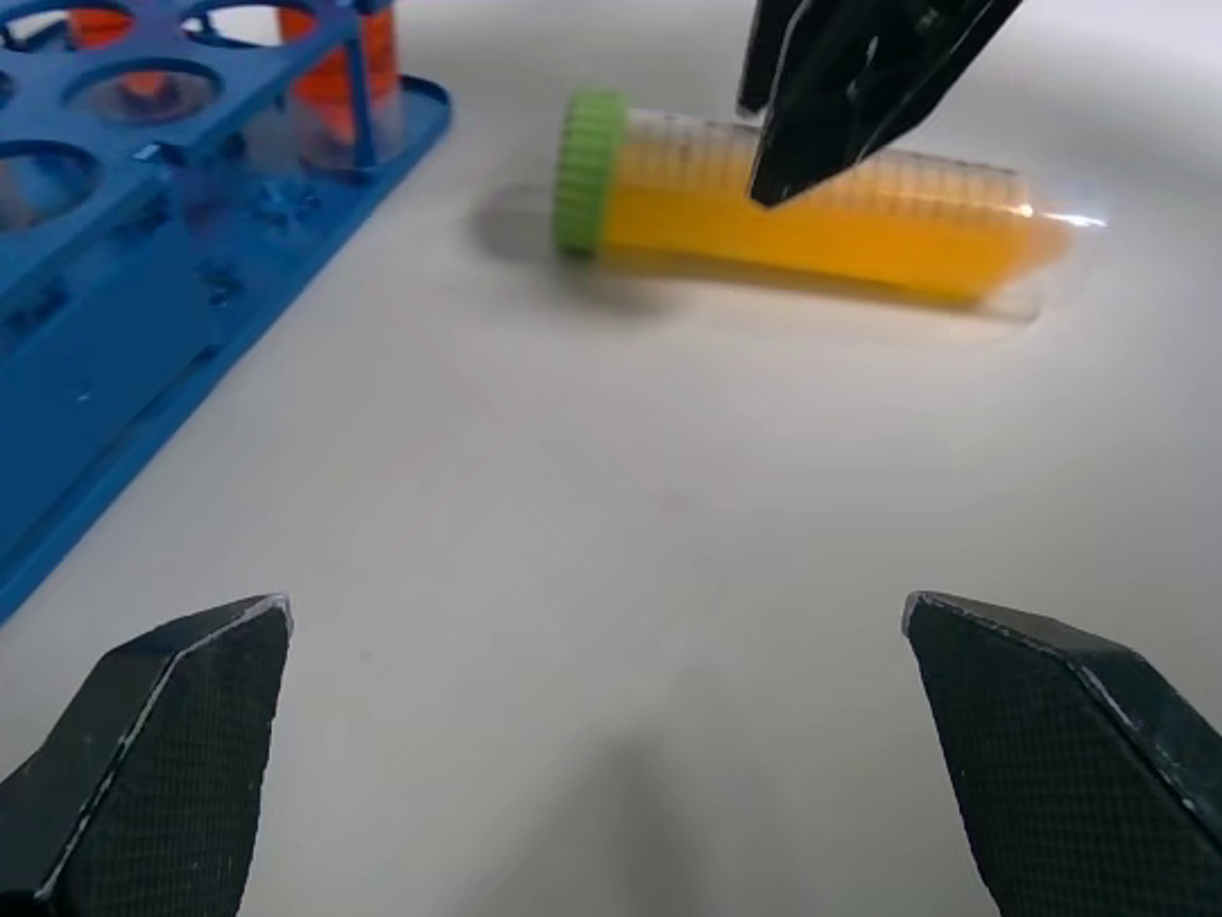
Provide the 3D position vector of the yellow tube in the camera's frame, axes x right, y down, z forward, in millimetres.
(28, -78, 191)
